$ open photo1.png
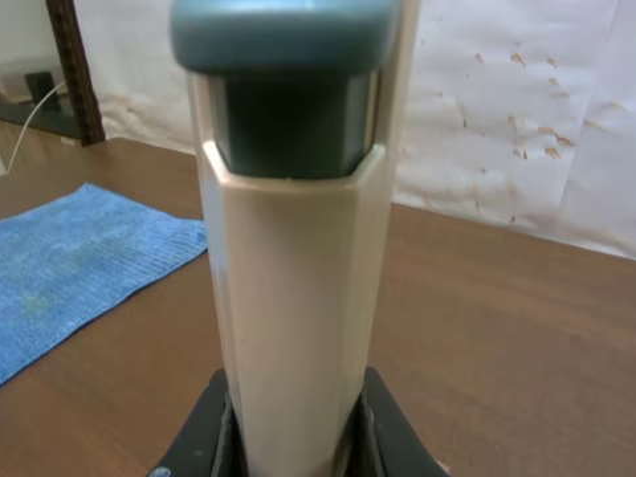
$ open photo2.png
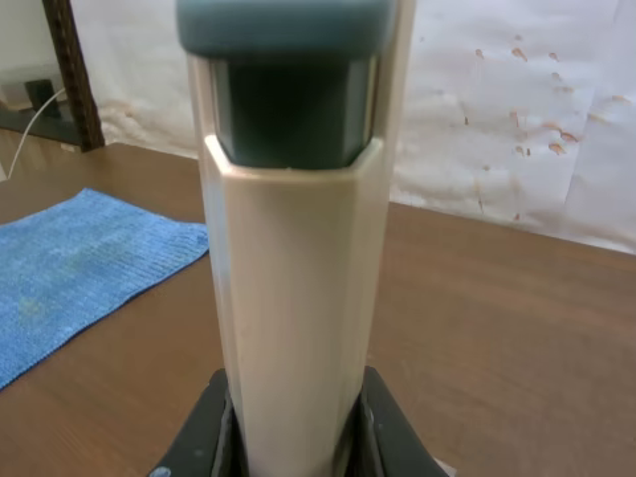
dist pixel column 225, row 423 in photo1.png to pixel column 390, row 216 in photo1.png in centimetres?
47.6

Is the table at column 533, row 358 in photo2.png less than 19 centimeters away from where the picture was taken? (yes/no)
no

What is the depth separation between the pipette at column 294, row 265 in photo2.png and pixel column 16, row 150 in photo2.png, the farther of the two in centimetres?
124.1

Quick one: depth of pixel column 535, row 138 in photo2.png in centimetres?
44.8

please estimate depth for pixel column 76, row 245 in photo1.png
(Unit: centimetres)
49.7

